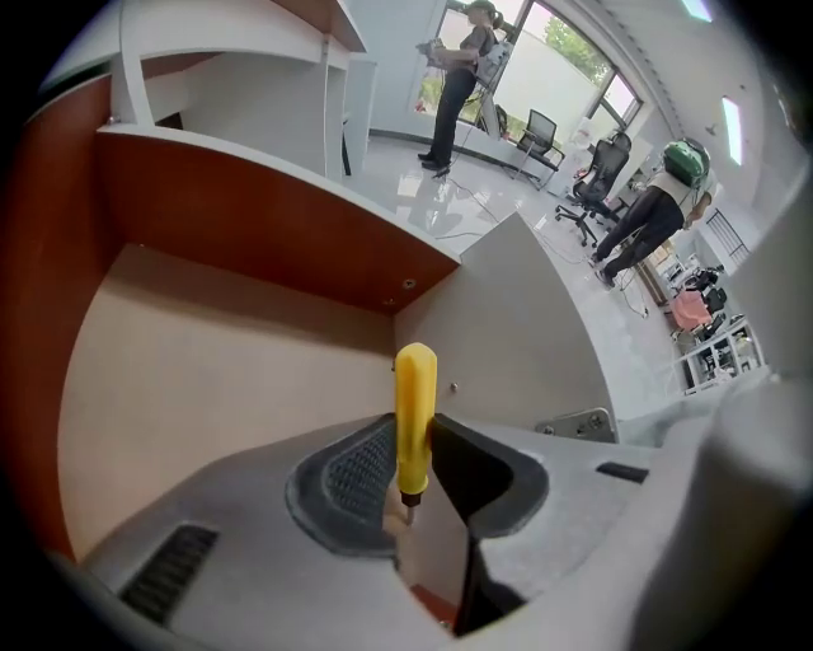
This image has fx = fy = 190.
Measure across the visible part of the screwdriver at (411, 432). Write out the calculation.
True span ≈ 1.9 cm
Edges: (396, 432), (430, 432)
Span in the image = 430 - 396 = 34 px
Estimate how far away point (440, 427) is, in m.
0.094
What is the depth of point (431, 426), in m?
0.099
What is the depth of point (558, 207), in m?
1.913
